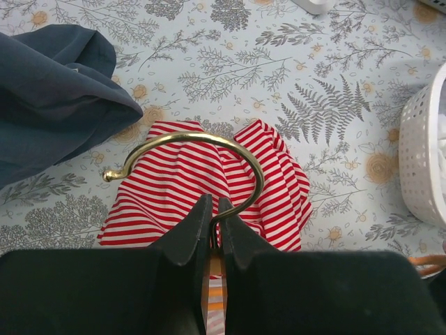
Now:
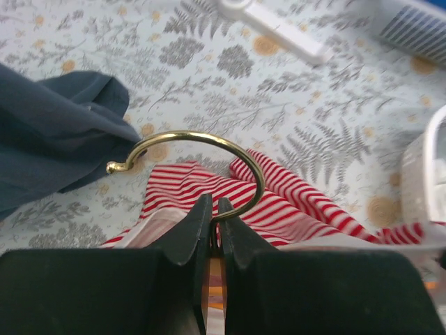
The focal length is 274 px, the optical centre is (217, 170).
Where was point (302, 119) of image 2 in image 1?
[302, 76]
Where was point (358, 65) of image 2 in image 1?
[360, 14]
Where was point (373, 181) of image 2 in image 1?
[372, 137]
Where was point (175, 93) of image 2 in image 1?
[166, 49]
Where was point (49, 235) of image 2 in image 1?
[46, 209]
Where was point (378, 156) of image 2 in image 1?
[378, 112]
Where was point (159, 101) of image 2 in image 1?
[150, 59]
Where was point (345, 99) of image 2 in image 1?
[347, 52]
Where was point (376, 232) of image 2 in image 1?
[374, 188]
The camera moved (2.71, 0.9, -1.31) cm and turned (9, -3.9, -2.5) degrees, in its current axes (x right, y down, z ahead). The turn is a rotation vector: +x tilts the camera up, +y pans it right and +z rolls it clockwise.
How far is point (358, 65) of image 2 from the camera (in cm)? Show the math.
In image 1: (360, 14)
Lens distortion: small
With the camera's turn undone = (360, 14) rotated by (-9, 3.9, 2.5) degrees = (379, 68)
Shift in x = 379 − 358 = 21 px
Pixels from centre = 379 − 217 = 162 px
Depth = (focal length × move right − pixels from centre × move ahead) / shift = (274 × 2.71 − 162 × (-1.31)) / 21 = (742.54 − (-212.22)) / 21 = 954.76 / 21 = 45.5 cm
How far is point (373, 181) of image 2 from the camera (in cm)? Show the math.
In image 1: (372, 137)
Lens distortion: small
With the camera's turn undone = (372, 137) rotated by (-9, 3.9, 2.5) degrees = (397, 187)
Shift in x = 397 − 373 = 24 px
Pixels from centre = 397 − 217 = 180 px
Depth = (focal length × move right − pixels from centre × move ahead) / shift = (274 × 2.71 − 180 × (-1.31)) / 24 = (742.54 − (-235.8)) / 24 = 978.34 / 24 = 40.8 cm
